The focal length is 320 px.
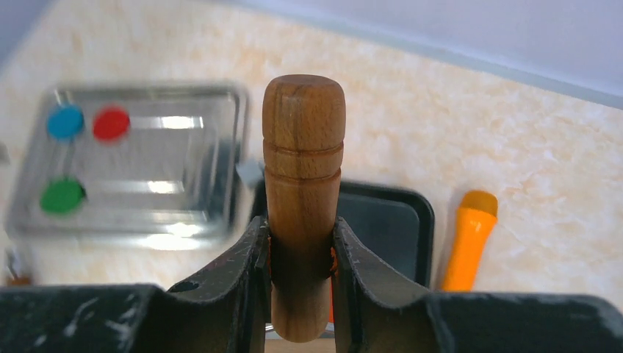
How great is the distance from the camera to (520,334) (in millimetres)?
31

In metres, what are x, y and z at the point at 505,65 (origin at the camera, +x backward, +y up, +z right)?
(-0.494, 0.178, 0.305)

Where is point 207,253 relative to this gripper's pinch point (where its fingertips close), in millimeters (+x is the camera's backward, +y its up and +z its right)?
(-291, -83, -141)

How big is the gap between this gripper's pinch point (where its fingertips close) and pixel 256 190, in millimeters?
302

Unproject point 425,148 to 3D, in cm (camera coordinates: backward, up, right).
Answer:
(-46.5, 4.5, 16.6)

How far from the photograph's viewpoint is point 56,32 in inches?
22.97

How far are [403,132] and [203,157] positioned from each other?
30.5 centimetres

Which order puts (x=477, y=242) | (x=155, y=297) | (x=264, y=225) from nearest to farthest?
(x=155, y=297) < (x=264, y=225) < (x=477, y=242)

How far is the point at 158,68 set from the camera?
542 mm

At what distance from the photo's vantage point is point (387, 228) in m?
0.433

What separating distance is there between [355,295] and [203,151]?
1.495ft

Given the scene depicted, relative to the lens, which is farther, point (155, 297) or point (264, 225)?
point (264, 225)

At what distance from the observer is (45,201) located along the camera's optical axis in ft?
1.553

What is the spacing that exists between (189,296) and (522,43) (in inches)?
22.05

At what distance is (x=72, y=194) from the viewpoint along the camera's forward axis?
47.5cm

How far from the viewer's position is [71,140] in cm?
51.0

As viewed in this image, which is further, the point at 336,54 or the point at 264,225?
the point at 336,54

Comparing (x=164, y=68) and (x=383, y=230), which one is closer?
(x=383, y=230)

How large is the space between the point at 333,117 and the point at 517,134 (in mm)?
469

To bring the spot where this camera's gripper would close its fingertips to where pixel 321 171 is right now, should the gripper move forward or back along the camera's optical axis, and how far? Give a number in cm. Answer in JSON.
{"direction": "back", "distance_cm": 4.4}

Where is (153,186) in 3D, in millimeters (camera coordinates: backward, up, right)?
(-477, -12, -238)

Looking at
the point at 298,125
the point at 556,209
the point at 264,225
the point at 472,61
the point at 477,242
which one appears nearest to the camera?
the point at 298,125

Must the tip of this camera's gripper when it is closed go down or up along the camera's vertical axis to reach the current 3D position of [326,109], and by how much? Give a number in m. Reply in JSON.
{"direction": "up", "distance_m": 0.041}

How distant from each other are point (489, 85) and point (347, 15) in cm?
25.5

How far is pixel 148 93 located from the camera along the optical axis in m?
0.523

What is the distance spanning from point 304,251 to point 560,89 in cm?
54.8

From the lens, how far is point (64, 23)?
58.9 centimetres
